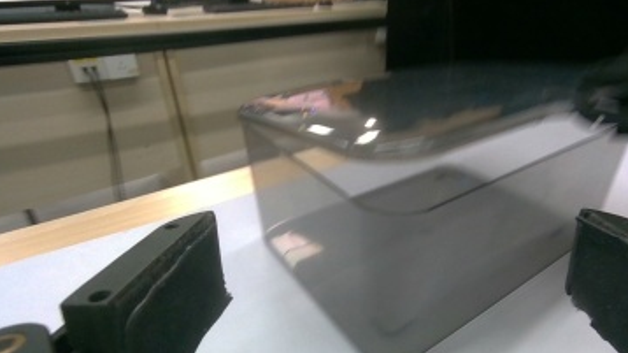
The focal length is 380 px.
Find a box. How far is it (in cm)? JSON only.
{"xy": [428, 169], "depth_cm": 40.2}
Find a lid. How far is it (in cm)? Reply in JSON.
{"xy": [349, 116], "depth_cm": 23.3}
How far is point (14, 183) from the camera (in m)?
1.117
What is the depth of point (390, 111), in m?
0.241
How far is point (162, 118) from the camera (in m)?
1.293
